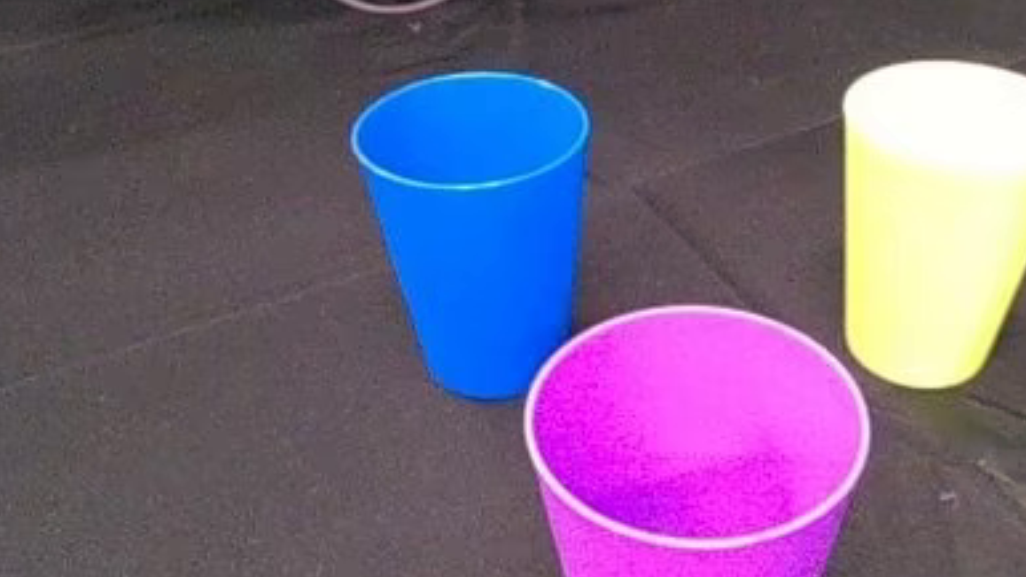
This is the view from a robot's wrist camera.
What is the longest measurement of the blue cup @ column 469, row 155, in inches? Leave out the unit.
3.8
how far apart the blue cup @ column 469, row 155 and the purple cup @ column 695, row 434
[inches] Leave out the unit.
5.0
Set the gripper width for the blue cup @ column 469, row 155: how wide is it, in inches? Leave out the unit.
2.0
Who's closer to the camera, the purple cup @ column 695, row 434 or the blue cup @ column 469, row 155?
purple cup
